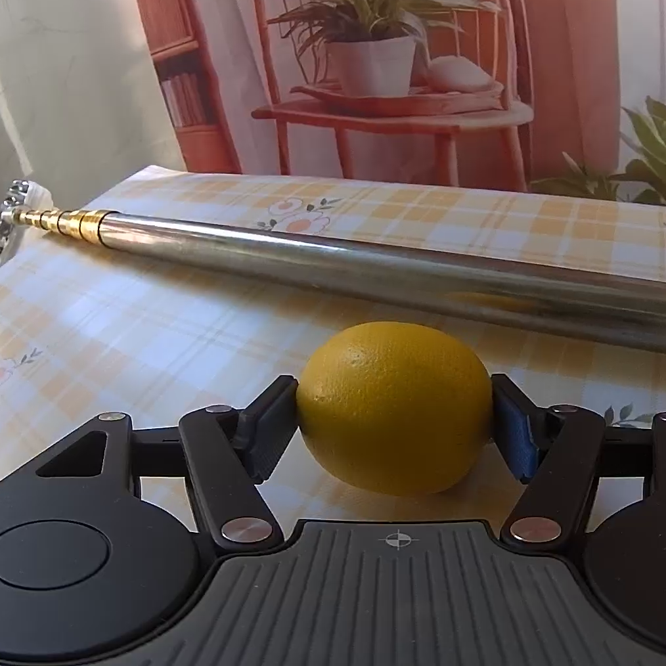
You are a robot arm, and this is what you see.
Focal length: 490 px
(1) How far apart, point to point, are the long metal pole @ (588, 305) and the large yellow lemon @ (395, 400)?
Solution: 9.9 centimeters.
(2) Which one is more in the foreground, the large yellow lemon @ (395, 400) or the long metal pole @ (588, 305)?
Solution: The large yellow lemon.
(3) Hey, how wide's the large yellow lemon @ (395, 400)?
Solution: 5.0 centimeters.
